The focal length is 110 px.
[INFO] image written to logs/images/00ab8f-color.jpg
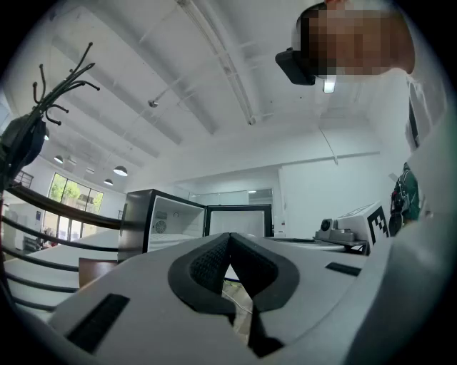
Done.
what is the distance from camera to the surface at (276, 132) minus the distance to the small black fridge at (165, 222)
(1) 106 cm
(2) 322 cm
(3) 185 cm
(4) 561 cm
3
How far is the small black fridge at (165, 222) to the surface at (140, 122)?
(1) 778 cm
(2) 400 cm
2
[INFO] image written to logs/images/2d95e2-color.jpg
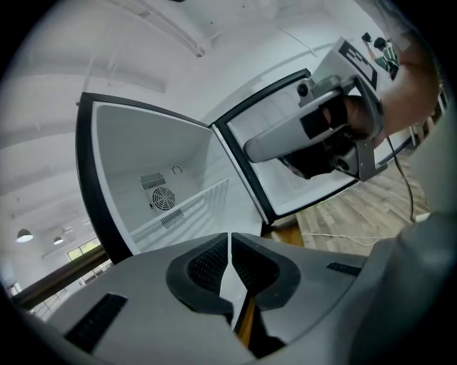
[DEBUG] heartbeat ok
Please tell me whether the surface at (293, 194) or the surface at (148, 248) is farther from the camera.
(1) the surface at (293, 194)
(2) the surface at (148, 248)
1
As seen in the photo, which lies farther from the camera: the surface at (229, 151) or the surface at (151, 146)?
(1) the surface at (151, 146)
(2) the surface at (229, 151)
2
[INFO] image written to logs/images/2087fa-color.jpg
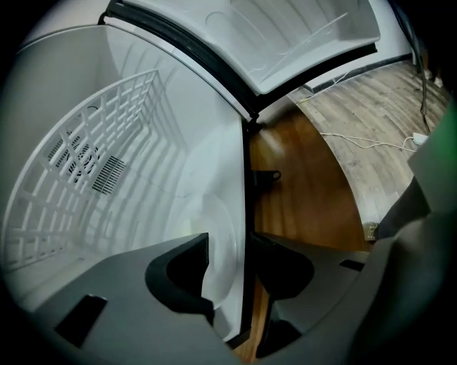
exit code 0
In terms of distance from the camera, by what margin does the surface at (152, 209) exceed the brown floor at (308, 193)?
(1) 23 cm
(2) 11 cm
2
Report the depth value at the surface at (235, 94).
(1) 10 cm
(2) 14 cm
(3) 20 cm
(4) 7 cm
3
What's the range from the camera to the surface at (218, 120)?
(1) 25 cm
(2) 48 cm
1
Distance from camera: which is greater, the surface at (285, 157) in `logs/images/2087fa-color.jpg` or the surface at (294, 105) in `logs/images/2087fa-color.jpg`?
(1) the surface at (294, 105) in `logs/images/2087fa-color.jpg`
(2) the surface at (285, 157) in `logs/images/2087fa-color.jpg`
1
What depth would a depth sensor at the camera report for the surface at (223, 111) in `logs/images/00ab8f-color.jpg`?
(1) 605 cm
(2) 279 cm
2
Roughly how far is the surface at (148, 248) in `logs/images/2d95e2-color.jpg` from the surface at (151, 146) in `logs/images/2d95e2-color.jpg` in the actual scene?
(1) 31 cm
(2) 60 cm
1
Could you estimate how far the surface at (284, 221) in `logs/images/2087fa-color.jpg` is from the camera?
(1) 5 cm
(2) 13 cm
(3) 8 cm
2
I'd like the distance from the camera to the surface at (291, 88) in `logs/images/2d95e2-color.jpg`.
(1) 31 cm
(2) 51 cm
1
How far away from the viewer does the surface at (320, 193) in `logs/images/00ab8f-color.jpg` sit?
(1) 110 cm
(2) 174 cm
2
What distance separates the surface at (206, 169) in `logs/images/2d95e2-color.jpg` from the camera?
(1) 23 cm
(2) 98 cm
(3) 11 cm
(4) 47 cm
4
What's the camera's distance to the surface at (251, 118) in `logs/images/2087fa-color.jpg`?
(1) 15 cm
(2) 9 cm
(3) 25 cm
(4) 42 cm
3
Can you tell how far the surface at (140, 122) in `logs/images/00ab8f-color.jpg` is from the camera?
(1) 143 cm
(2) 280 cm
2
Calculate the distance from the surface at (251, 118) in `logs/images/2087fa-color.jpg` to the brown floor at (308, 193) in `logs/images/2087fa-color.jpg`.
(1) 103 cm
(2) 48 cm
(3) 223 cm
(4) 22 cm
4
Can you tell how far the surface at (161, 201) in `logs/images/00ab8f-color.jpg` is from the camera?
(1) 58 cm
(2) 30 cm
1
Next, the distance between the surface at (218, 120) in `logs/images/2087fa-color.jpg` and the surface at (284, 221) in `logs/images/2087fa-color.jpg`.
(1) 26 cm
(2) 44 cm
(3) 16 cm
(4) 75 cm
1
